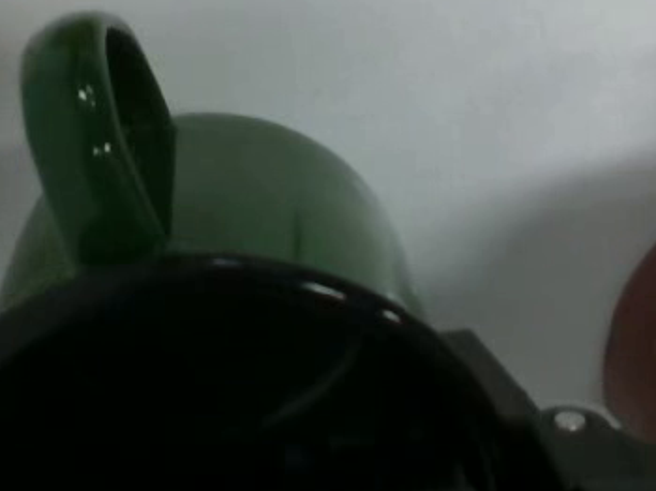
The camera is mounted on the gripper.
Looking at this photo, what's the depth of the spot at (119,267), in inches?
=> 5.5 in.
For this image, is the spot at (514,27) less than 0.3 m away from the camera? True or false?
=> True.
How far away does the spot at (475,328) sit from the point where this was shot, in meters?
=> Around 0.260 m.
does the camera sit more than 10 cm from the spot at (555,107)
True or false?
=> True.
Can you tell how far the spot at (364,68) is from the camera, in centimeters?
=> Roughly 24.8 cm from the viewpoint.
